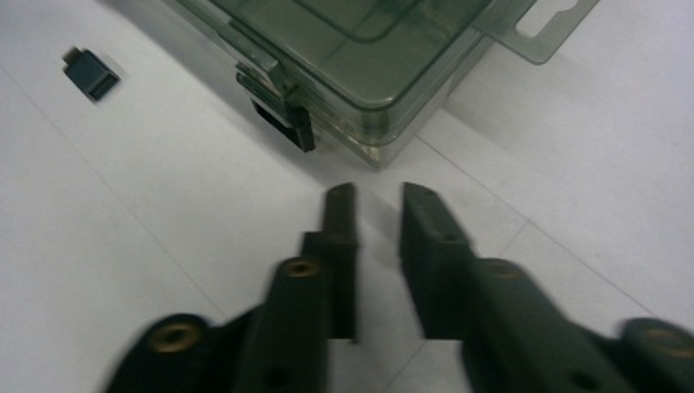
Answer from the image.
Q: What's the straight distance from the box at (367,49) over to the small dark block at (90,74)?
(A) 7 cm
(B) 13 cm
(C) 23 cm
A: (B) 13 cm
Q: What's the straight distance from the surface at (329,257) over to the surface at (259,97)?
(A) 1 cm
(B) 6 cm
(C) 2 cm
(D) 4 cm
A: (B) 6 cm
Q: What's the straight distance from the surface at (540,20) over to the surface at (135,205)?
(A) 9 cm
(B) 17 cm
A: (B) 17 cm
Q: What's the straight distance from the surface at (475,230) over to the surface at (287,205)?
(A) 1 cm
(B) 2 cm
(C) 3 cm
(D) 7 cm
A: (D) 7 cm
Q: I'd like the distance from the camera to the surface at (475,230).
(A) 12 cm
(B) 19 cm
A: (A) 12 cm
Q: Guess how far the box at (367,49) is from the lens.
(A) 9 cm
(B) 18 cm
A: (A) 9 cm
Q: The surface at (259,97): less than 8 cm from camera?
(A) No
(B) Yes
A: (A) No
